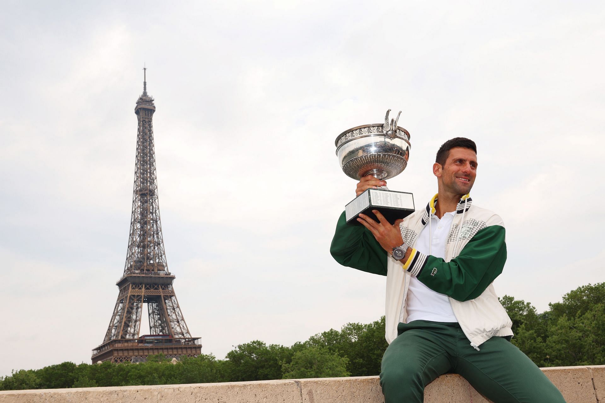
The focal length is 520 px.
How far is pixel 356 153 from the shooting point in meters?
3.96

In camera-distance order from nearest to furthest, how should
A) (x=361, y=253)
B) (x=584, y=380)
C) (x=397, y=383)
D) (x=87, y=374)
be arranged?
1. (x=397, y=383)
2. (x=361, y=253)
3. (x=584, y=380)
4. (x=87, y=374)

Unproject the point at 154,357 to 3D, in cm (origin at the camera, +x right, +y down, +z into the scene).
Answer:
(-1485, 1567, 5178)

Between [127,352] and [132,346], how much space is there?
2.27 ft

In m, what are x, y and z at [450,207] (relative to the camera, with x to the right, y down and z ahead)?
(1.11, 0.04, 3.86)

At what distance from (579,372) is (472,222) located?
228 centimetres

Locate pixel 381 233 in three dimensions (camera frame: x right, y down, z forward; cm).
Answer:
(53, 21, 346)

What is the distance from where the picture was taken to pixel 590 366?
488cm

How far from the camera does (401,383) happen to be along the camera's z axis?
118 inches

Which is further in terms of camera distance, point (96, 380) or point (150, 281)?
point (150, 281)

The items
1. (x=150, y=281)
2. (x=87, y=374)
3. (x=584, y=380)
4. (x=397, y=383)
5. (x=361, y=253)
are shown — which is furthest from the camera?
(x=150, y=281)

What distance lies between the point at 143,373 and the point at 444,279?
1804 inches

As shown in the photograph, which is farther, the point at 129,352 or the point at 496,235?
the point at 129,352

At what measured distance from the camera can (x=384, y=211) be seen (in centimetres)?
354

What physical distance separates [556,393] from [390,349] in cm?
101

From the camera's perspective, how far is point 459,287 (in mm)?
3152

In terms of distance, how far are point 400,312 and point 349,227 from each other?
693mm

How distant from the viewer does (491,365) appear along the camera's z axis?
128 inches

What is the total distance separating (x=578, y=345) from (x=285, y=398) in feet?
101

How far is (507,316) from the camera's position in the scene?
11.4ft

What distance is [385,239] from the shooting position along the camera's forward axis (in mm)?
3445

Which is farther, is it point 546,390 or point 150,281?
point 150,281

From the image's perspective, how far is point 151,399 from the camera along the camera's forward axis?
10.00 ft
